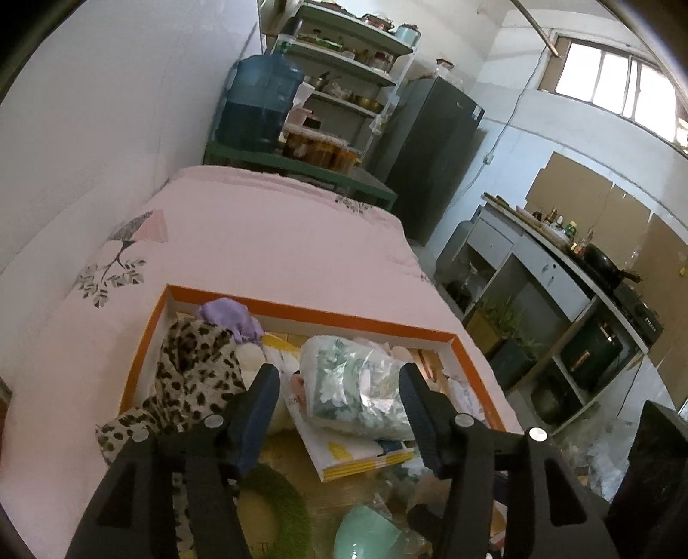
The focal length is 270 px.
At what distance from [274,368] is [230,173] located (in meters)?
0.52

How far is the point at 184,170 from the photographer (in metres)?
0.45

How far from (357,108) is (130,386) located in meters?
2.19

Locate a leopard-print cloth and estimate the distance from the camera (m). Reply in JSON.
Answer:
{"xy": [194, 370], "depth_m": 0.106}

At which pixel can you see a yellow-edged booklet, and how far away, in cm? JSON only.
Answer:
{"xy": [357, 456], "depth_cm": 12.2}

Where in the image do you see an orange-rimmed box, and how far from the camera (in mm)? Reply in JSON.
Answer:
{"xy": [344, 320], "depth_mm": 234}

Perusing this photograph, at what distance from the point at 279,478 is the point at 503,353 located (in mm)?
1333

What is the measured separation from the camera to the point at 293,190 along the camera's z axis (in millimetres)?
520

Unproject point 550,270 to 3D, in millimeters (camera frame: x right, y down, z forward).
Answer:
(942, -134, 909)

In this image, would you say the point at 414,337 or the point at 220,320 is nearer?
the point at 220,320

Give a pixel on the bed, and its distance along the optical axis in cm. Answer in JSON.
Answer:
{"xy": [258, 241], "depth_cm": 34.0}

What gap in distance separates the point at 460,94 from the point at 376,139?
2.772ft

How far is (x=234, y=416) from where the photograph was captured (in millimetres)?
77

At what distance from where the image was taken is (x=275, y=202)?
455 millimetres

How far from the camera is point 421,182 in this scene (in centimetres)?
202.2

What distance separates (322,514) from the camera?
12.2 centimetres

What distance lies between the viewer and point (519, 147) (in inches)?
58.54

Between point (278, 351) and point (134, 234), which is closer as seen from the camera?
point (278, 351)

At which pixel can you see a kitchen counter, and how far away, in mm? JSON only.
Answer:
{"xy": [559, 275], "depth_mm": 862}

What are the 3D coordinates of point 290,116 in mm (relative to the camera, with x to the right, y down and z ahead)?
(-265, -962, 1122)

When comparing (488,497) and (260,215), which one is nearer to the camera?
(488,497)

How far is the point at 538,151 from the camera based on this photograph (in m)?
1.34

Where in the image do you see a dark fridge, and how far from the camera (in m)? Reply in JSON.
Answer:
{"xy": [430, 151], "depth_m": 1.830}
